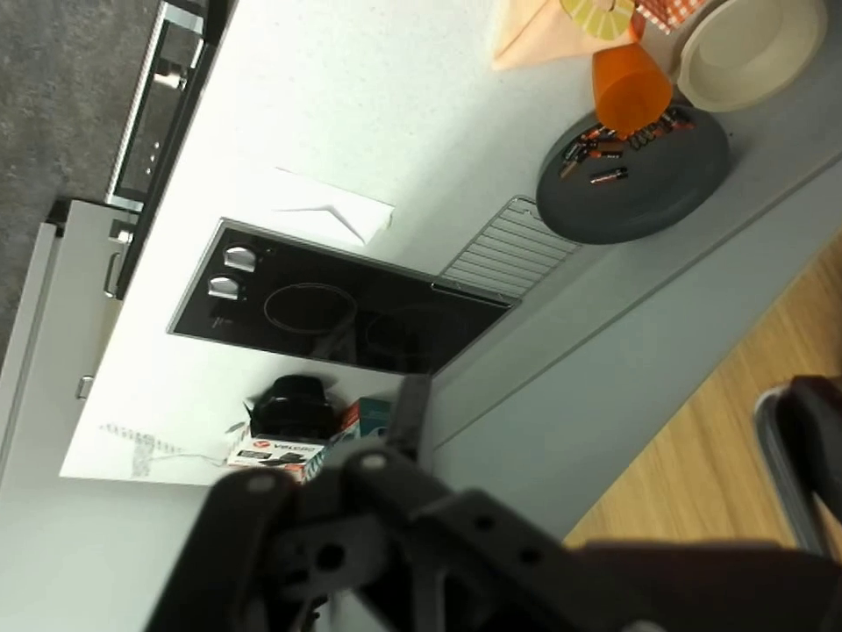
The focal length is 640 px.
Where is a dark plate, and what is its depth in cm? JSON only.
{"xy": [617, 211], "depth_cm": 89.8}
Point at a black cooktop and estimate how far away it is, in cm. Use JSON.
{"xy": [285, 297], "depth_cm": 100.9}
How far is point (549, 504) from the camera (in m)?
1.040
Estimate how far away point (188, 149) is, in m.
0.743
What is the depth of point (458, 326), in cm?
115.5
